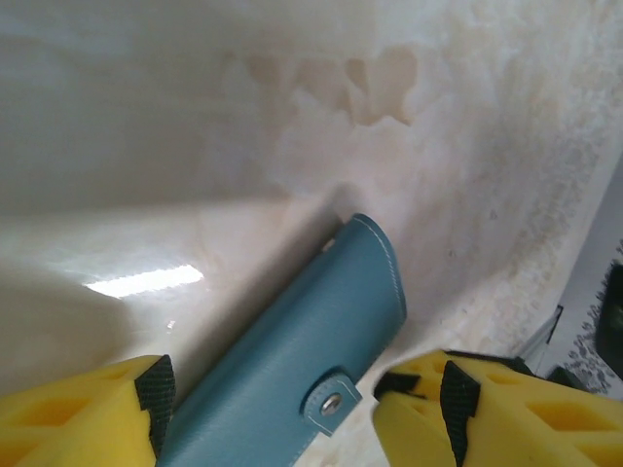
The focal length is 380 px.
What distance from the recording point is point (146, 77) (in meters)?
0.079

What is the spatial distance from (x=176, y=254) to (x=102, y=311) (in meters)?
0.022

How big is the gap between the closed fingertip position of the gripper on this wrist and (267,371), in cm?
2.4

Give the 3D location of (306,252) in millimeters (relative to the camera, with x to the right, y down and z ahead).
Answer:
(0, 5, 135)

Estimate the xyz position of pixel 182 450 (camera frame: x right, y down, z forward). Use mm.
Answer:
(-34, 59, 105)

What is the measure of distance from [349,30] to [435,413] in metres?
0.133

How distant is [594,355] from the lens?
646mm

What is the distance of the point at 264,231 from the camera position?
11.8 cm

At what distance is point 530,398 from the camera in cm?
6.9

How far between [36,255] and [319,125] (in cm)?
8.1

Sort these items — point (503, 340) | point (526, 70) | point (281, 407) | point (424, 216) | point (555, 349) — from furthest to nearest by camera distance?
point (555, 349), point (503, 340), point (526, 70), point (424, 216), point (281, 407)

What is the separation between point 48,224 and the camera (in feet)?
0.250

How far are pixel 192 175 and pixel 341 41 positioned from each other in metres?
0.060

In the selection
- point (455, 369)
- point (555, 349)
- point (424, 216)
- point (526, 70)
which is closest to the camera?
point (455, 369)

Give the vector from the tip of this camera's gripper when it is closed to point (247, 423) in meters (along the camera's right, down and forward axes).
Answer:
(-0.018, 0.023, 0.023)

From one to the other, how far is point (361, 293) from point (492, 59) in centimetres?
13.2

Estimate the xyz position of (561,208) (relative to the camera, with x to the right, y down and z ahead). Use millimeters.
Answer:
(263, -29, 390)

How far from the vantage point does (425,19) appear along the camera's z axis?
13.6cm

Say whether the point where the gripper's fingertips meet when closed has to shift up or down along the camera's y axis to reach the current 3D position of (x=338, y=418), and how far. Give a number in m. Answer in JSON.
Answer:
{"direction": "down", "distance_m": 0.037}

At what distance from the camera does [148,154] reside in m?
0.085

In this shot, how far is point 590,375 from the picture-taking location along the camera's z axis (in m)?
0.655

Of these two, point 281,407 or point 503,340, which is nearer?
point 281,407

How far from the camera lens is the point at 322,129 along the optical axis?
120 mm

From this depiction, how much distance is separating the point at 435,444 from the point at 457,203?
125 mm

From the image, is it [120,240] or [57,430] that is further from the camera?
[120,240]

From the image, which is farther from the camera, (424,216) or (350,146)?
(424,216)

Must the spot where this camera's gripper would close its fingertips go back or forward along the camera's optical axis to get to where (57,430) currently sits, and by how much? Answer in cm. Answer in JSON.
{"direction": "back", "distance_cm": 3.5}
